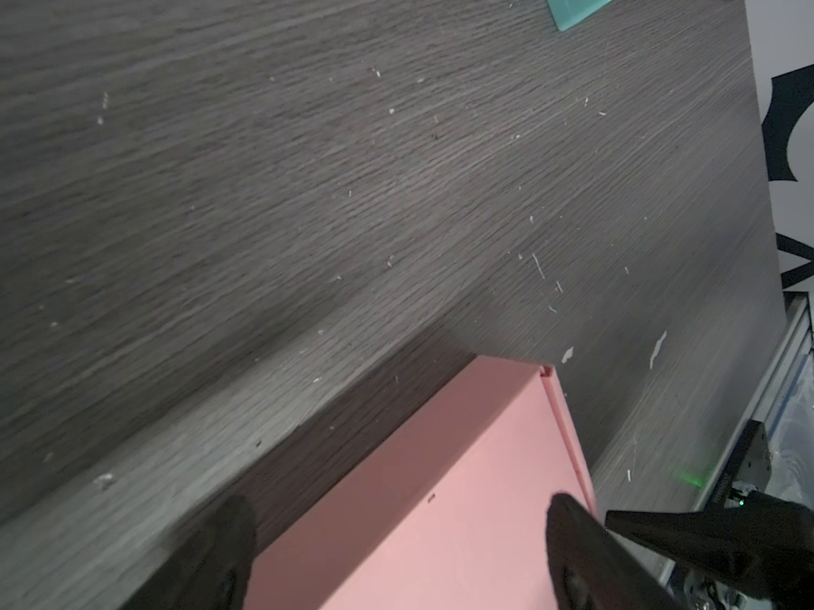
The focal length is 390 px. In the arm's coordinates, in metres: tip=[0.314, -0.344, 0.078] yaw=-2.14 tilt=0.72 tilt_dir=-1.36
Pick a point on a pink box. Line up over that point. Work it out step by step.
Pink box: at (457, 508)
Going straight down, the gripper lands at: (304, 444)
Error right in the image ≈ 0.039 m
Error up in the image ≈ -0.015 m
Image right, in the arm's axes = (cos(yaw), sin(yaw)) = (cos(-2.14), sin(-2.14)) = (-0.539, -0.842)
Image up, in the arm's axes = (-sin(yaw), cos(yaw)) = (0.842, -0.539)
Move = error right × image right + error up × image up = 0.039 × (-0.539, -0.842) + (-0.015) × (0.842, -0.539) = (-0.034, -0.025) m
Goal = tip + move = (0.314, -0.344) + (-0.034, -0.025) = (0.280, -0.369) m
Distance to move = √((-0.034)² + (-0.025)²) = 0.042 m
Lined up before moving (within 0.02 m)? 0.042 ≥ 0.02, so no
